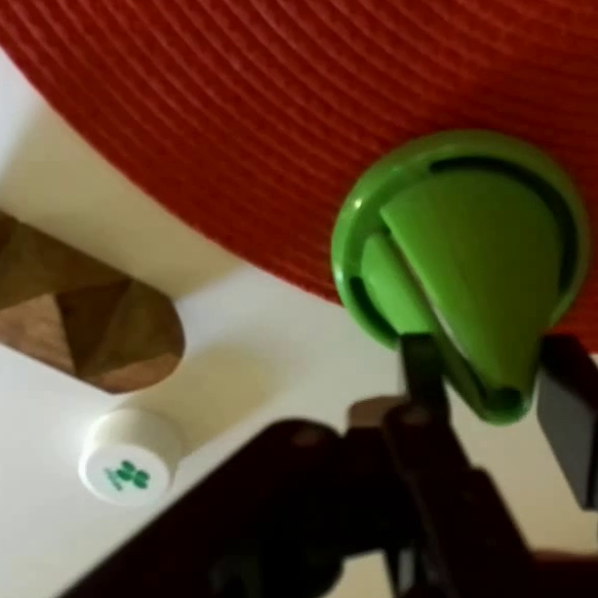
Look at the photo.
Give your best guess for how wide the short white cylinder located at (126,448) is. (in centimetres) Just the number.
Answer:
3.1
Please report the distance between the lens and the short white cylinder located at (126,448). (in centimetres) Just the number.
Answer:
23.6
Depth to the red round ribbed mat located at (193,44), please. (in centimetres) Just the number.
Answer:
18.5
